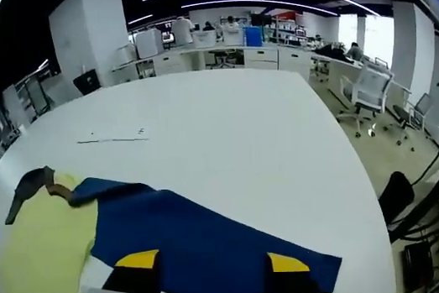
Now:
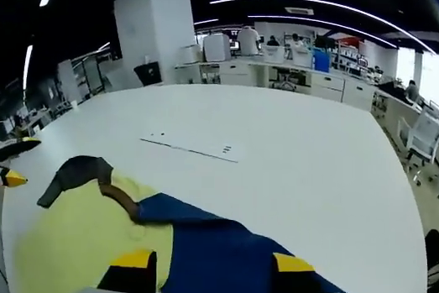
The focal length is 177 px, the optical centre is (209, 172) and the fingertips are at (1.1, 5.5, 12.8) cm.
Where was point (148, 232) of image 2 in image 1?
[84, 212]
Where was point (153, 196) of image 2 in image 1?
[83, 182]
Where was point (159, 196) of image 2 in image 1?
[88, 180]
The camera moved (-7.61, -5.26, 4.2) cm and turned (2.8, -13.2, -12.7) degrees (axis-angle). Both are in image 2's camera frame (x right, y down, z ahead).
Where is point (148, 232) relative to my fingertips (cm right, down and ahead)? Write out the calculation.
Same point in image 1: (84, 212)
Lens distortion: too large to triangulate
Depth by eye: about 23.8 cm
Right of the camera: about -8.9 cm
Down from the camera: about 8.9 cm
From the fingertips = (right, down, depth) - fingertips = (-8.9, 8.9, 23.8) - (1.1, 5.5, 12.8) = (-10.0, 3.4, 11.0) cm
Between the fingers? no
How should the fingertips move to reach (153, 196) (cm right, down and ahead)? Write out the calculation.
Same point in image 1: (83, 182)
Lens distortion: too large to triangulate
Depth by eye: about 28.2 cm
Right of the camera: about -9.4 cm
Down from the camera: about 4.1 cm
From the fingertips = (right, down, depth) - fingertips = (-9.4, 4.1, 28.2) - (1.1, 5.5, 12.8) = (-10.5, -1.4, 15.4) cm
Between the fingers? no
